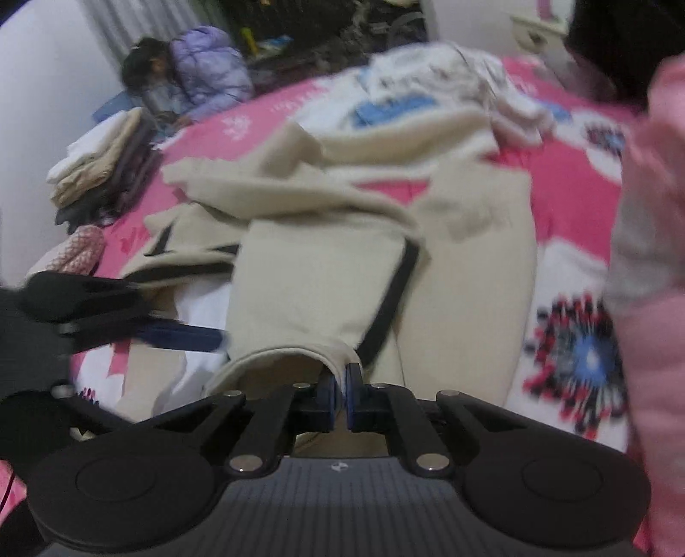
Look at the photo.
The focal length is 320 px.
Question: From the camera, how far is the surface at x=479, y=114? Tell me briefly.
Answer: I'd say 320 millimetres.

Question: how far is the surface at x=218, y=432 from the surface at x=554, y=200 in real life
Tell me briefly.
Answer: ~360 millimetres

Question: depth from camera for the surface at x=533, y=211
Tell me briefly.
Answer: Roughly 278 millimetres from the viewpoint.

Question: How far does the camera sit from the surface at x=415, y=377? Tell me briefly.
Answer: About 211 millimetres.

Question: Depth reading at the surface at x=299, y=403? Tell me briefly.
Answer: It's about 95 millimetres away.

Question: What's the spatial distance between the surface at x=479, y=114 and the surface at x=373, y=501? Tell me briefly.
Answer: It's about 408 millimetres.

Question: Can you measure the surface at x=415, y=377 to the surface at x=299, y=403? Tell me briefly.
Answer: About 135 millimetres, straight-line.

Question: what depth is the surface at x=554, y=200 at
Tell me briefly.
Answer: It's 278 millimetres away.

